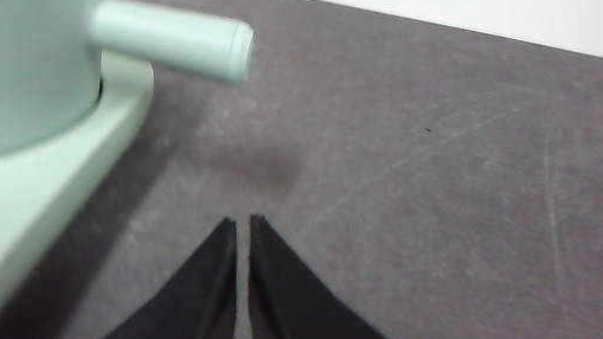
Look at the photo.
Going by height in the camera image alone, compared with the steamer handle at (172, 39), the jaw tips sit lower.
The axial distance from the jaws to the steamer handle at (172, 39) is 15.0 cm.
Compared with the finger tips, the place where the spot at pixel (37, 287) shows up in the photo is lower.
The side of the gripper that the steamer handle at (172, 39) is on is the left.
